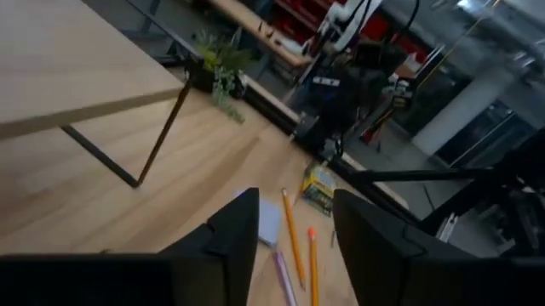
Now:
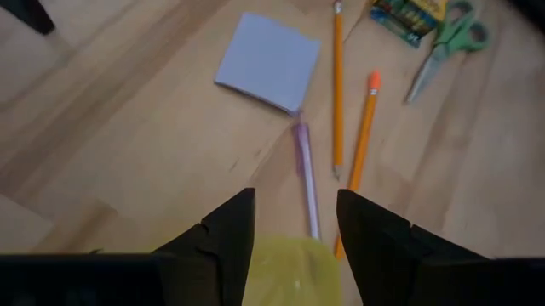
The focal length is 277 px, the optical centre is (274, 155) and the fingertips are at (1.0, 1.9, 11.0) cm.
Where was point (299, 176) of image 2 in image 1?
[281, 286]
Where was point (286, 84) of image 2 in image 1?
[267, 228]
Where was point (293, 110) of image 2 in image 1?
[272, 243]
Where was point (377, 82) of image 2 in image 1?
[314, 232]
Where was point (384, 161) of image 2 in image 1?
[328, 282]
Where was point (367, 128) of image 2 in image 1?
[314, 259]
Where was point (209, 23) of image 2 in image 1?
[218, 193]
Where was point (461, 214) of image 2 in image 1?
out of view
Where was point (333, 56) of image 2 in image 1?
[287, 217]
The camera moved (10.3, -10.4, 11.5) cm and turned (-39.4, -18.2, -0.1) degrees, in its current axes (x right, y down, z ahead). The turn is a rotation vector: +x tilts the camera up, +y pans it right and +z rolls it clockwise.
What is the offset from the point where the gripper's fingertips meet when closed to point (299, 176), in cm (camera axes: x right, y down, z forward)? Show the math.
In image 1: (281, 286)
Lens distortion: small
Without the rotation = (281, 286) rotated by (39.4, 18.2, 0.1) degrees = (373, 86)
Disparity in y = 86 - 176 = -90 px
Pixels from centre = 86 - 155 = -69 px
Depth = (focal length * move down - pixels from centre * move ahead) / disparity = (277 * (-10.4) - (-69) * 11.5) / (-90) = (-2880.8 - (-793.5)) / (-90) = -2087.3 / (-90) = 23.2 cm
Right of the camera = (x - centre x) * depth / focal length = (299 - 274) * 23.2 / 277 = 2.1 cm
Down from the camera = (y - centre y) * depth / focal length = (176 - 155) * 23.2 / 277 = 1.8 cm
From the fingertips = (right, down, depth) - fingertips = (2.1, 1.8, 23.2) - (1.0, 1.9, 11.0) = (1.1, -0.1, 12.2) cm
If I closed now, would that point be between the fingertips? no
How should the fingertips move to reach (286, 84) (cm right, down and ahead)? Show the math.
In image 1: (267, 228)
Lens distortion: small
Without the rotation = (267, 228) rotated by (39.4, 18.2, 0.1) degrees = (364, 25)
Disparity in x = 364 - 286 = 78 px
Pixels from centre = 364 - 274 = 90 px
Depth = (focal length * move right - pixels from centre * move ahead) / disparity = (277 * 10.3 - 90 * 11.5) / 78 = (2853.1 - 1035) / 78 = 1818.1 / 78 = 23.3 cm
Right of the camera = (x - centre x) * depth / focal length = (286 - 274) * 23.3 / 277 = 1.0 cm
Down from the camera = (y - centre y) * depth / focal length = (84 - 155) * 23.3 / 277 = -6.0 cm
From the fingertips = (right, down, depth) - fingertips = (1.0, -6.0, 23.3) - (1.0, 1.9, 11.0) = (0.0, -7.9, 12.3) cm
If I closed now, would that point be between the fingertips? no
